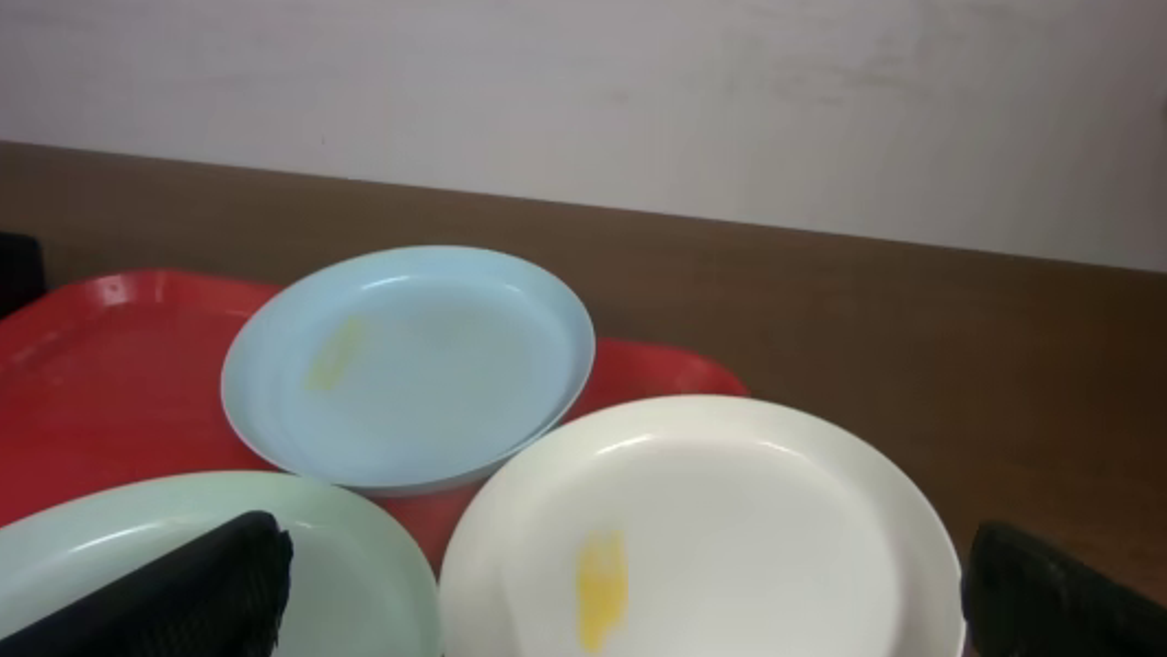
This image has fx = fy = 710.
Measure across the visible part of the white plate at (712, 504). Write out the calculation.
Real size ≈ 18.5 cm
Opposite edges: (452, 542), (949, 542)
Size in pixels = 949 - 452 = 497 px
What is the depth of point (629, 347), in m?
0.409
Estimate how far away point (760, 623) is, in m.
0.257
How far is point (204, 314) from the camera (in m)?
0.434
